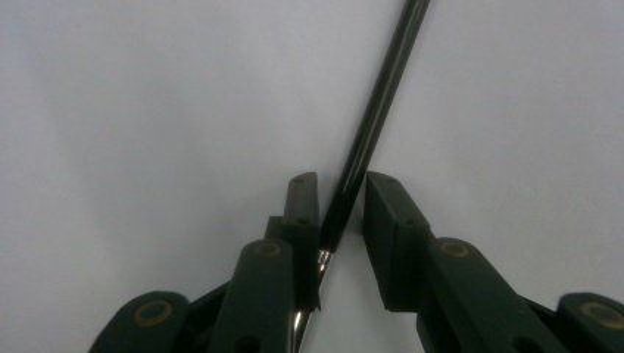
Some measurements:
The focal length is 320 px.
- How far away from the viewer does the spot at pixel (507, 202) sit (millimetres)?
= 117
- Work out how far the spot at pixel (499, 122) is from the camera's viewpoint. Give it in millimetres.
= 115
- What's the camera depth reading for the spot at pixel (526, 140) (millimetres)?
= 115
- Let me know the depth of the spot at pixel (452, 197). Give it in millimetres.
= 117
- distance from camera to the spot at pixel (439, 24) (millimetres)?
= 113
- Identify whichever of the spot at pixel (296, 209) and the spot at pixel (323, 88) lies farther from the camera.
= spot at pixel (323, 88)
